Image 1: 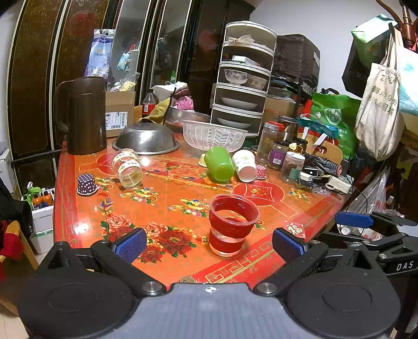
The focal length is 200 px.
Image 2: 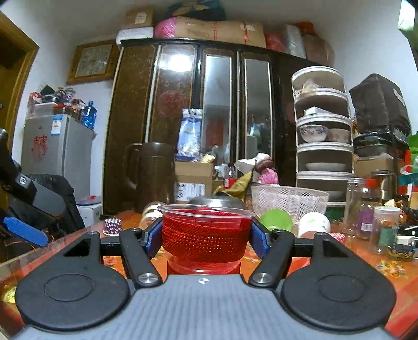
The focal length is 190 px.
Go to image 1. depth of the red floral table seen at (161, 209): 374 mm
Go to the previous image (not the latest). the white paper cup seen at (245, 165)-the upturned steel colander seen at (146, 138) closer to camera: the white paper cup
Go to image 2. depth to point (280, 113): 1373 mm
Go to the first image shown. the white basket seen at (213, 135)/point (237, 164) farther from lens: the white basket seen at (213, 135)
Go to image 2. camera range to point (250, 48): 1362 mm
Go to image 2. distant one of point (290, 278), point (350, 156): point (350, 156)
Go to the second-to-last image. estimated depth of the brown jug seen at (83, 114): 505 mm
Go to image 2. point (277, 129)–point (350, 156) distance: 863 mm
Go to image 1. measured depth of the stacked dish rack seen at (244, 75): 694 mm
